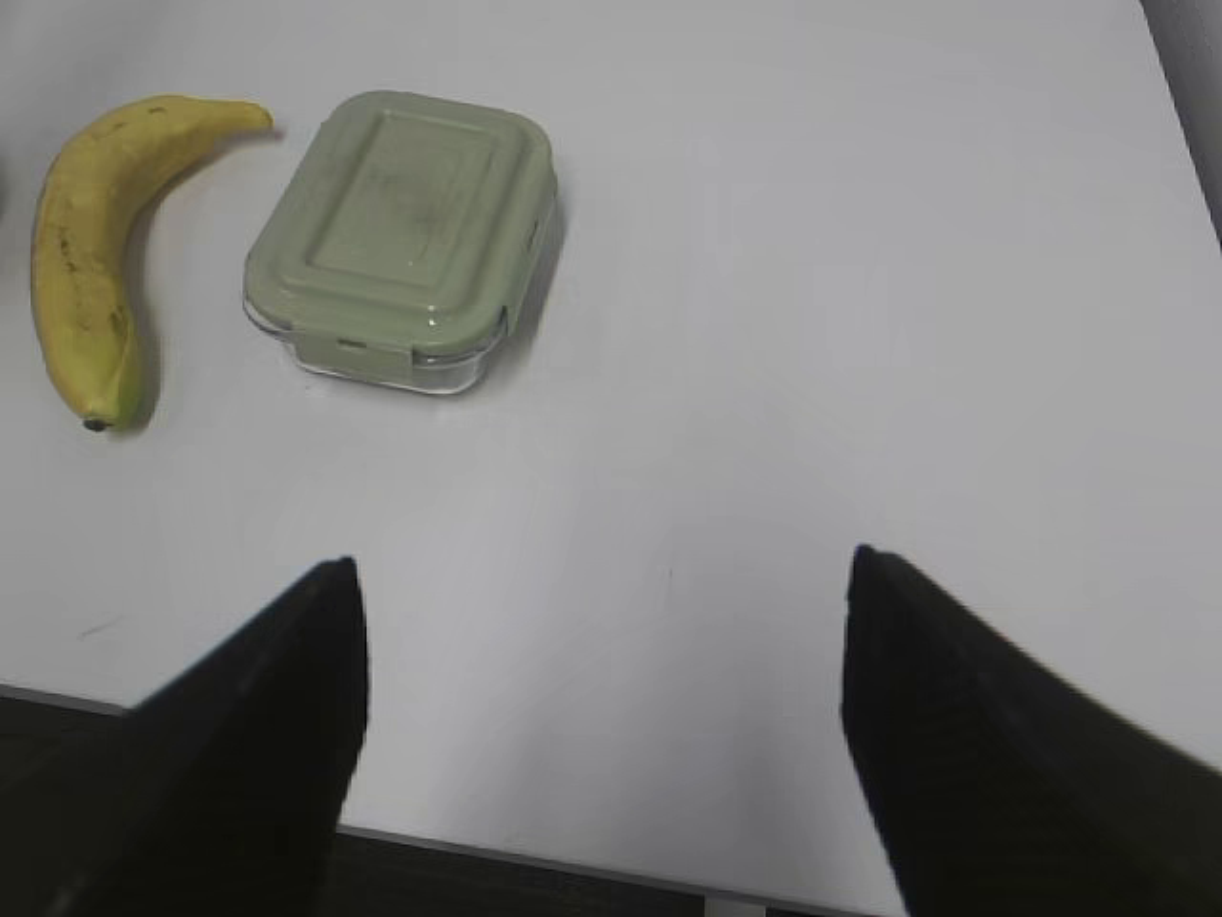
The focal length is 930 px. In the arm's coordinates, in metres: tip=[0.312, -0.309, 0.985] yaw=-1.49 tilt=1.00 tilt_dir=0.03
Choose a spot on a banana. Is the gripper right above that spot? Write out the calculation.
Banana: pixel (121, 161)
Spot straight below the gripper: (539, 867)
Error right in the image ~ -0.193 m
Error up in the image ~ 0.284 m
Image right, in the arm's axes = (cos(yaw), sin(yaw)) = (cos(-1.49), sin(-1.49)) = (0.081, -0.997)
Image up, in the arm's axes = (-sin(yaw), cos(yaw)) = (0.997, 0.081)
Move = error right * image right + error up * image up = -0.193 * (0.081, -0.997) + 0.284 * (0.997, 0.081) = (0.268, 0.215) m
Goal = tip + move = (0.312, -0.309) + (0.268, 0.215) = (0.580, -0.094) m
Distance to move = sqrt(0.268**2 + 0.215**2) = 0.344 m
Lined up (within 0.02 m)? 0.344 >= 0.02, so no
